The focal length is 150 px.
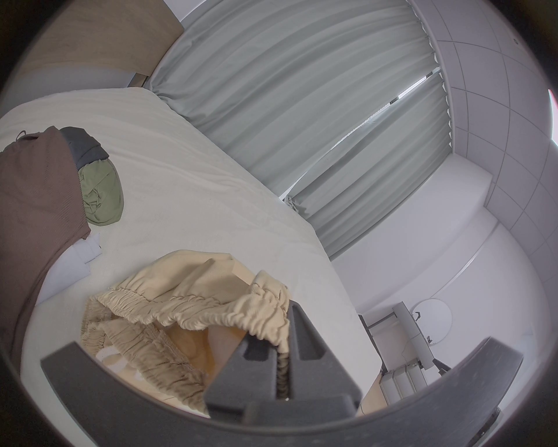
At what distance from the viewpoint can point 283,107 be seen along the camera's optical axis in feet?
3.00

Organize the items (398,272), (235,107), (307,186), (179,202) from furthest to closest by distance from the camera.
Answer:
(398,272)
(307,186)
(235,107)
(179,202)

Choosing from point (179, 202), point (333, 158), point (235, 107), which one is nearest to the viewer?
point (179, 202)

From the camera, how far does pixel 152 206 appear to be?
282mm

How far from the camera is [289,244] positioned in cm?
78.5

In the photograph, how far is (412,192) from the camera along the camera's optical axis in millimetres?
1691

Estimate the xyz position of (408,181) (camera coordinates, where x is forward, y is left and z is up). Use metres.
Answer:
(1.547, -1.693, 0.548)

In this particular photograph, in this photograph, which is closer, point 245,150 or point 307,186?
point 245,150

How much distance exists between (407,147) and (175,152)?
207.5cm

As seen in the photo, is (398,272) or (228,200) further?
(398,272)

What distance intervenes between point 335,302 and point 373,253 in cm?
150.2

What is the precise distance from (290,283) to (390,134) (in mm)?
1608

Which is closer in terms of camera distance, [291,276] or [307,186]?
[291,276]

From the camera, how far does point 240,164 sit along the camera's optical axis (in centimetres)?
114.1

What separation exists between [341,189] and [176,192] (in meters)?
1.45

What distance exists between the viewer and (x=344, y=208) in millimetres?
1659

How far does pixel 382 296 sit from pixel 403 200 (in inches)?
54.77

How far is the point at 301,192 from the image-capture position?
1.44 m

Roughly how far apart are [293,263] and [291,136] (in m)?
0.94

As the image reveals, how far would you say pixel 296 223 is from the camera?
1226 mm

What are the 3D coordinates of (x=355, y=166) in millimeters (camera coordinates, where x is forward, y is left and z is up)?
(1288, -734, 550)

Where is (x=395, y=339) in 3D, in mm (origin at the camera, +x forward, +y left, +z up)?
(1576, -1804, -1787)

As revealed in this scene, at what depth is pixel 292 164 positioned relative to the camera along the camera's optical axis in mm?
1223
